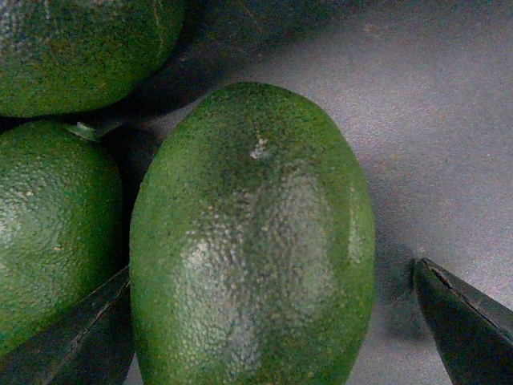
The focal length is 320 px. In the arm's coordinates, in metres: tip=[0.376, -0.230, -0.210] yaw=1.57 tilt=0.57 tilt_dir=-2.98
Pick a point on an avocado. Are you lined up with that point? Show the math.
Avocado: at (252, 228)
Where the gripper would land: (281, 268)
Offset right in the picture ≈ -0.005 m
Offset up in the picture ≈ 0.015 m
Picture right, in the arm's axes = (cos(yaw), sin(yaw)) = (cos(1.57), sin(1.57)) = (0.001, 1.000)
Picture up, in the arm's axes = (-sin(yaw), cos(yaw)) = (-1.000, 0.001)
Move = offset right × picture right + offset up × picture up = -0.005 × (0.001, 1.000) + 0.015 × (-1.000, 0.001) = (-0.015, -0.005) m
Goal = tip + move = (0.376, -0.230) + (-0.015, -0.005) = (0.361, -0.235) m
Length of the move = √((-0.015)² + (-0.005)²) = 0.016 m
Lined up (within 0.02 m)? 0.016 < 0.02, so yes
